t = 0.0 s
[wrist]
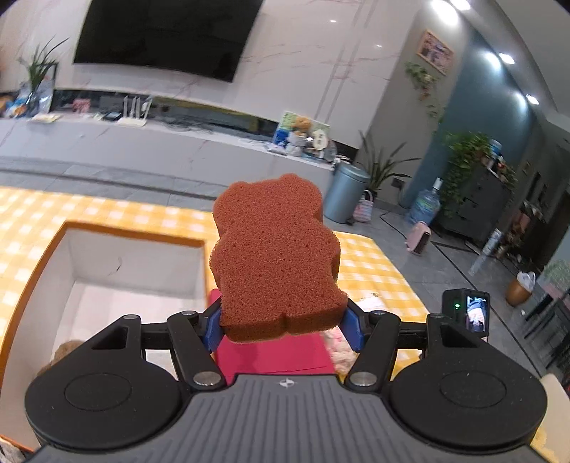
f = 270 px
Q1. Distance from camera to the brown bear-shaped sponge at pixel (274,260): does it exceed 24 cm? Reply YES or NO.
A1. NO.

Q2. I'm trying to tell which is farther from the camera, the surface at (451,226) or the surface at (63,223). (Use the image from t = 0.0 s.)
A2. The surface at (451,226).

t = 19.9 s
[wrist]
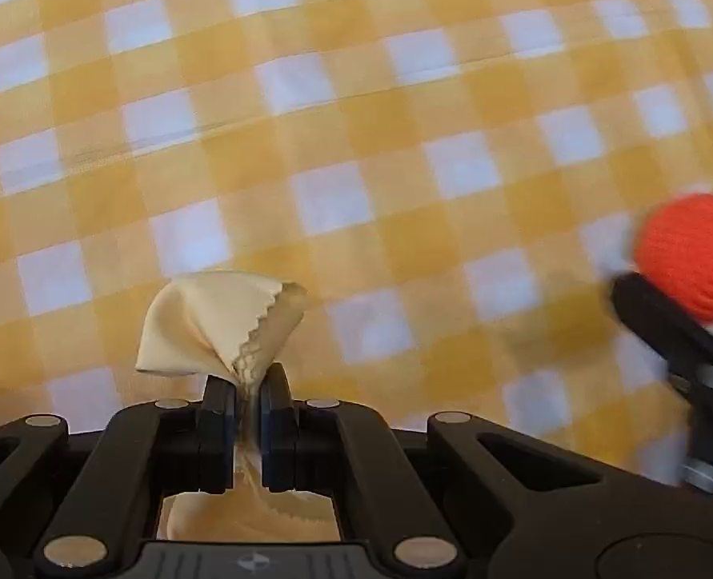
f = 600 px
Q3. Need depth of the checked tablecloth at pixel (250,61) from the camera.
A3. 23.6 cm.

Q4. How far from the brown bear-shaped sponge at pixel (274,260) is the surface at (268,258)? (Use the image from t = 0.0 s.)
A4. 0.3 cm.

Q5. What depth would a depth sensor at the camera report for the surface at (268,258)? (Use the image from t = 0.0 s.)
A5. 12.7 cm.

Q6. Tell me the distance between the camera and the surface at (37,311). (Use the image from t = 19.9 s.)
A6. 21.3 cm.

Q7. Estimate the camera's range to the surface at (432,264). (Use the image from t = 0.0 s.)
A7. 195.7 cm.

